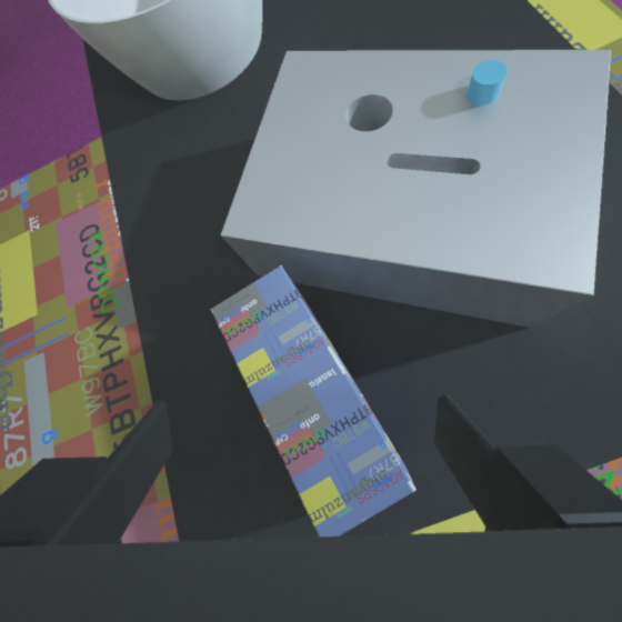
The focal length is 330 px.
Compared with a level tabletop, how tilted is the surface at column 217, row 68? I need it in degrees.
roughly 71 degrees
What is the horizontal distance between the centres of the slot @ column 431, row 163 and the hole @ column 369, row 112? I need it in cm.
roughly 5.2 cm
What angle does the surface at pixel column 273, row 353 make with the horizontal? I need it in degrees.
roughly 0 degrees
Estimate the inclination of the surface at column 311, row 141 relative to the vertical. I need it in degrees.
roughly 90 degrees
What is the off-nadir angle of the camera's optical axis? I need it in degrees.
roughly 20 degrees
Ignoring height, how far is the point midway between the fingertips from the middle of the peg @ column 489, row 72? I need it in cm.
roughly 19.7 cm
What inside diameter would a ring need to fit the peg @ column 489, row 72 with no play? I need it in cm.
roughly 1.7 cm
